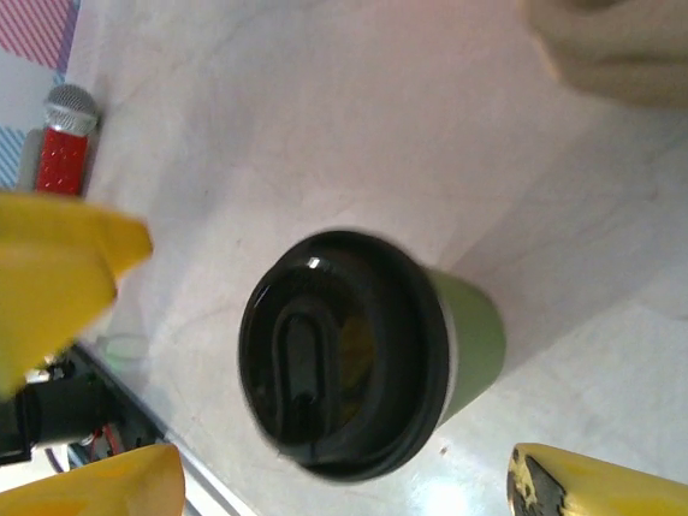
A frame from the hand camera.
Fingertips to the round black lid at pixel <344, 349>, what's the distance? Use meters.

0.060 m.

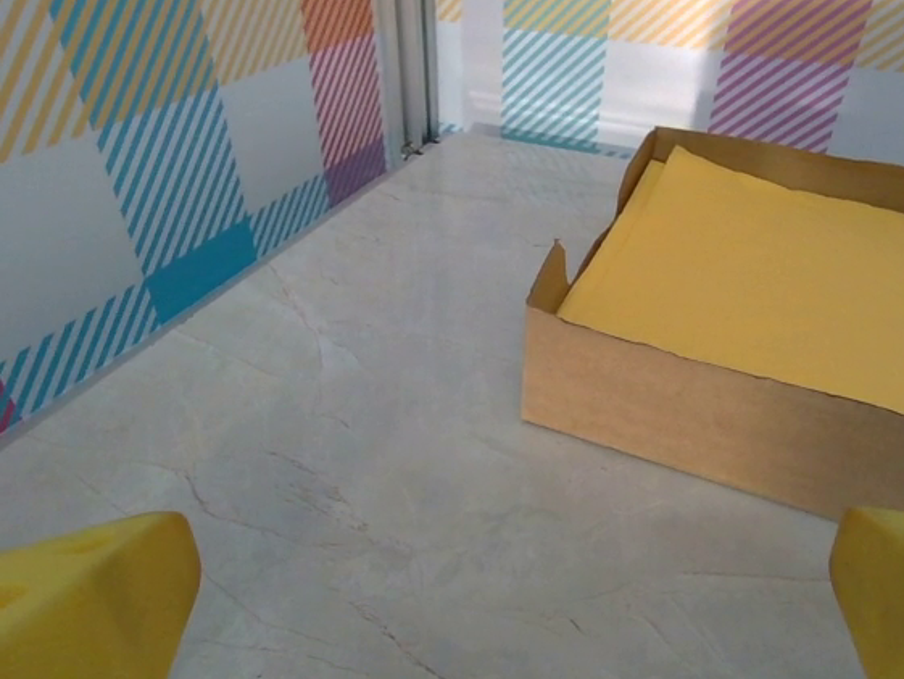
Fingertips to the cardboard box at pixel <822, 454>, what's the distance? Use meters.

0.150 m.

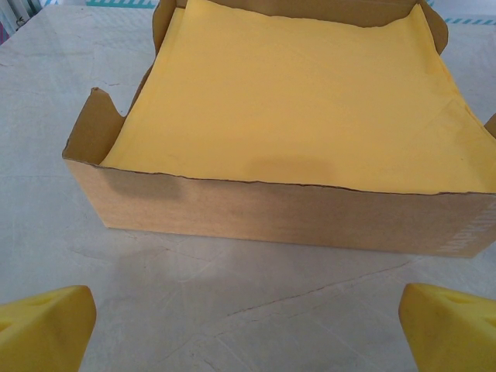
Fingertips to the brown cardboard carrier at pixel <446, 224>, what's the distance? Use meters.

0.104 m.

